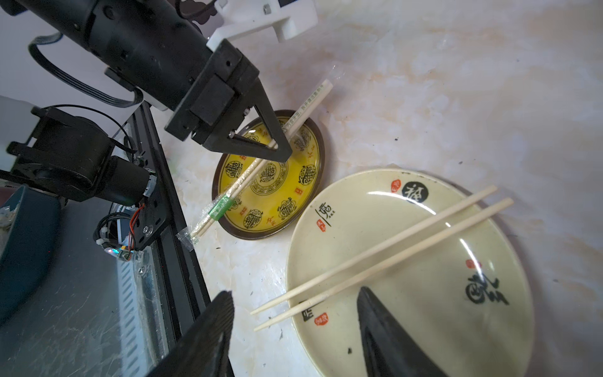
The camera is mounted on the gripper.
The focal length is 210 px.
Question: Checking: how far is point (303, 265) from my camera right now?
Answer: The depth is 184 mm.

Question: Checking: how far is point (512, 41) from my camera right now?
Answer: The depth is 186 mm.

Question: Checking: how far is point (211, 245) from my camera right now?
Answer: The depth is 258 mm.

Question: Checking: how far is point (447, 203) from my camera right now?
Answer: The depth is 151 mm.

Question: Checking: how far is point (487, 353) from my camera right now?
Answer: The depth is 118 mm.

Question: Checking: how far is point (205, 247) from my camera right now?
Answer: The depth is 261 mm.

